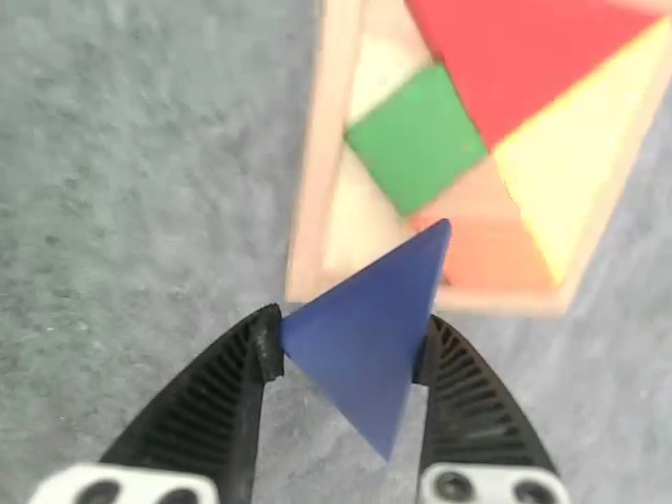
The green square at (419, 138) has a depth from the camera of 15.4 cm.
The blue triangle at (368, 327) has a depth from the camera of 12.0 cm.
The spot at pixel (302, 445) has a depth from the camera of 21.0 cm.
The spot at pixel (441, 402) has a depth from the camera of 9.6 cm.
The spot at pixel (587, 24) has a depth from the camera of 15.2 cm.
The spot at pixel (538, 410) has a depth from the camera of 23.5 cm.
